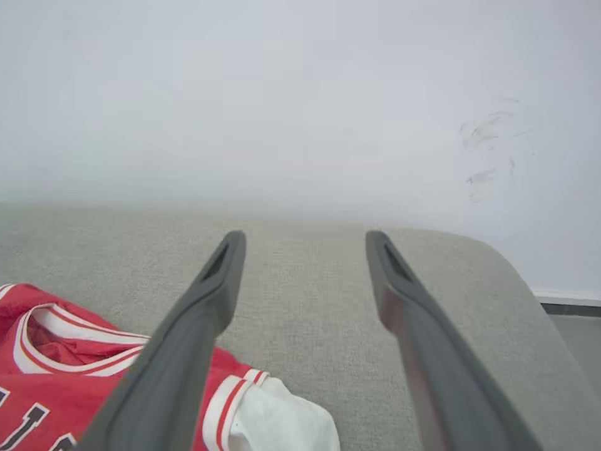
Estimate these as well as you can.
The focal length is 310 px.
### How far apart are the surface at (84, 267) and the surface at (323, 100) in real space, point to point?
[A] 32 in [B] 9 in [C] 17 in
[C]

### Report the point-to-point distance between the surface at (491, 270) and the surface at (395, 422).
[A] 10 in [B] 7 in [C] 5 in [D] 16 in
[A]

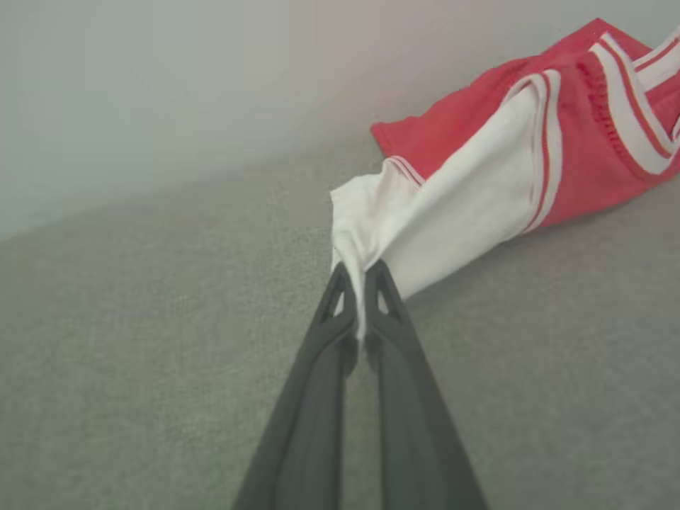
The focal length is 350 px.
### How far apart are the surface at (100, 151) and the surface at (149, 124) in real space, point to point?
[A] 3 in [B] 7 in [C] 5 in [D] 2 in
[A]

### Report the point-to-point distance between the surface at (614, 82) and the surface at (494, 270).
[A] 5 in [B] 10 in [C] 20 in
[A]

